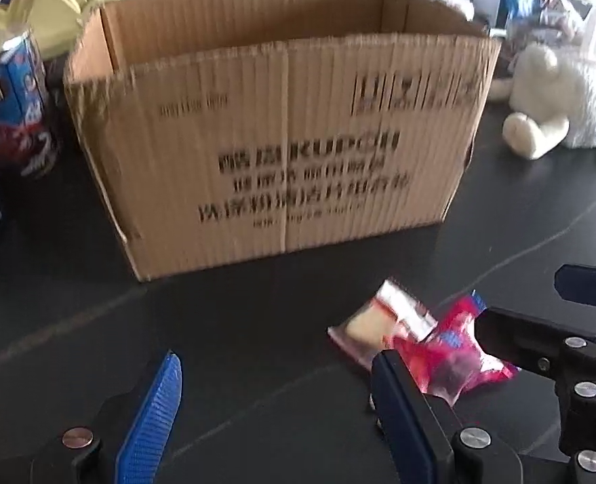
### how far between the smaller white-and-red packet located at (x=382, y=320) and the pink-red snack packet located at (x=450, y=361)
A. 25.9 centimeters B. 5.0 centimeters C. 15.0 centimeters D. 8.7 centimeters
B

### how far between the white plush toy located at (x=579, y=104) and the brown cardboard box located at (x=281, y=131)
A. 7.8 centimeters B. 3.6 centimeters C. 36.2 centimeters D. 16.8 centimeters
C

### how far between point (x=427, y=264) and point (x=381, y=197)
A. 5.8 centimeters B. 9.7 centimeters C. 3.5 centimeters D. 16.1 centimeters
A

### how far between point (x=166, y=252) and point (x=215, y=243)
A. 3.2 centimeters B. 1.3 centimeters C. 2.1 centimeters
A

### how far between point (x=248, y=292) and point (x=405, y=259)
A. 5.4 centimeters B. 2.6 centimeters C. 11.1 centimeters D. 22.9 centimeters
C

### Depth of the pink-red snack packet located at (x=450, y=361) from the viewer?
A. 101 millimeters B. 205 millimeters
B

